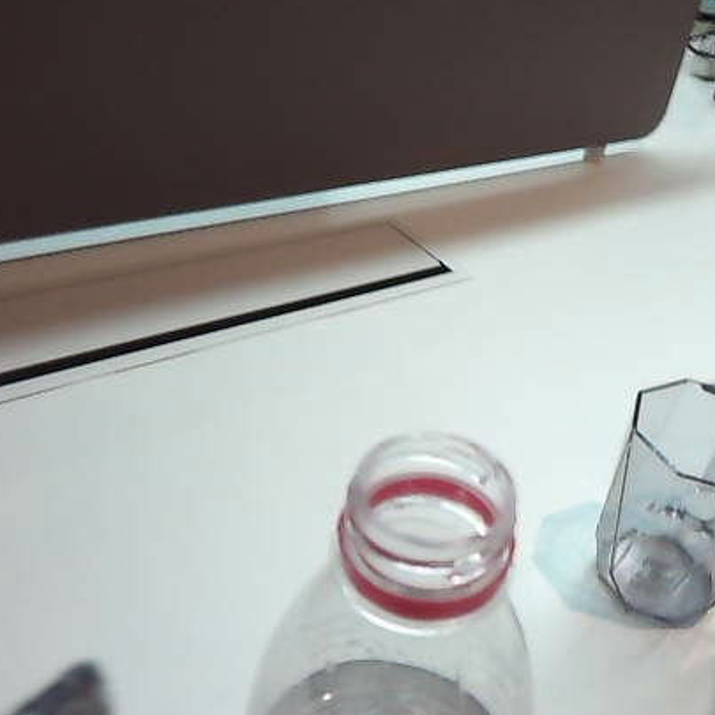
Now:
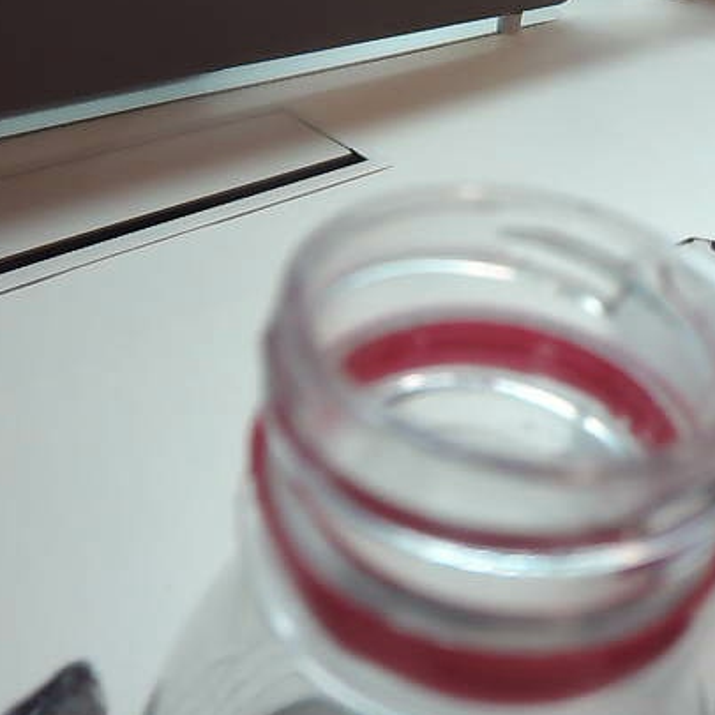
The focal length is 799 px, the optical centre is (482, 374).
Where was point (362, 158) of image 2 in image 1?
[448, 269]
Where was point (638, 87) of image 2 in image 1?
[701, 218]
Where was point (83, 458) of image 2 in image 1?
[205, 496]
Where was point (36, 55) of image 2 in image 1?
[203, 174]
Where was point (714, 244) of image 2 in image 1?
[703, 386]
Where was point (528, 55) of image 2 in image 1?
[608, 183]
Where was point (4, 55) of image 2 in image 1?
[180, 173]
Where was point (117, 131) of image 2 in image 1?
[256, 233]
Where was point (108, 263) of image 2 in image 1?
[238, 344]
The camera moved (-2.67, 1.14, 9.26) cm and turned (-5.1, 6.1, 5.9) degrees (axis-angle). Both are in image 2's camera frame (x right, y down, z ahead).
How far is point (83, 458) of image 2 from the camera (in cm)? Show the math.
Match in image 1: (205, 496)
Lens distortion: small
Corrected for the turn = (205, 496) rotated by (5.1, -6.1, -5.9) degrees = (121, 461)
Parallax in x = 121 - 83 = 38 px
Pixels from centre = 121 - 482 = -361 px
Depth = (focal length × move right - pixels from centre × move ahead) / parallax = (799 × (-2.67) - (-361) × 9.26) / 38 = (-2133.33 - (-3342.86)) / 38 = 1209.53 / 38 = 31.8 cm
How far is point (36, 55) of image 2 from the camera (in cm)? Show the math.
Match in image 1: (203, 174)
Lens distortion: small
Corrected for the turn = (203, 174) rotated by (5.1, -6.1, -5.9) degrees = (70, 122)
Parallax in y = 122 - 55 = 67 px
Pixels from centre = 122 - 374 = -252 px
Depth = (focal length × move down - pixels from centre × move ahead) / parallax = (799 × 1.14 - (-252) × 9.26) / 67 = (910.86 - (-2333.52)) / 67 = 3244.38 / 67 = 48.4 cm
